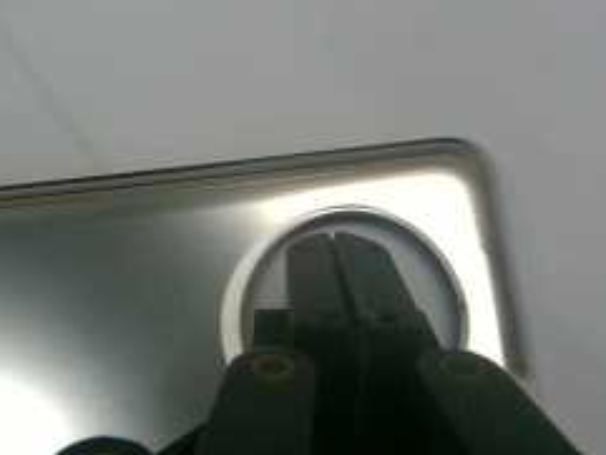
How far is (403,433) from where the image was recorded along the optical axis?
0.248 feet

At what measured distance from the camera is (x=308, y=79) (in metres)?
0.154

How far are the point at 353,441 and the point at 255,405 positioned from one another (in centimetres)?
2.1

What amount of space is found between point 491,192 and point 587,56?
0.049 m

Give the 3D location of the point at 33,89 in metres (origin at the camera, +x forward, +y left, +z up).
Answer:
(0.157, 0.078, 0.040)

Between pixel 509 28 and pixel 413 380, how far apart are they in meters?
0.121

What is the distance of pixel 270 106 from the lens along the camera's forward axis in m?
0.152

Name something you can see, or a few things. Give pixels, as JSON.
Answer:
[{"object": "white ring", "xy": [247, 282]}]

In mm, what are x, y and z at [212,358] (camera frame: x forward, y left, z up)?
(130, 22, -32)

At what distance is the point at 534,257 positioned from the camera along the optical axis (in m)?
0.135

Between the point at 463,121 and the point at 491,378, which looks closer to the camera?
the point at 491,378

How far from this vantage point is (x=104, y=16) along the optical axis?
0.164 meters

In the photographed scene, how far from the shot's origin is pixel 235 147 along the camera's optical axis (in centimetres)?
14.8

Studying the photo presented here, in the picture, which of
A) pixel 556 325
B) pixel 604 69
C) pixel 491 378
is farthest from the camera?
pixel 604 69

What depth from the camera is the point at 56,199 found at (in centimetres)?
14.5

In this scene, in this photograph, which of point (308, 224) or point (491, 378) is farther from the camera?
point (308, 224)

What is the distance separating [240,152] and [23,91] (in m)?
0.067

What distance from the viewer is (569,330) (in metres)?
0.129
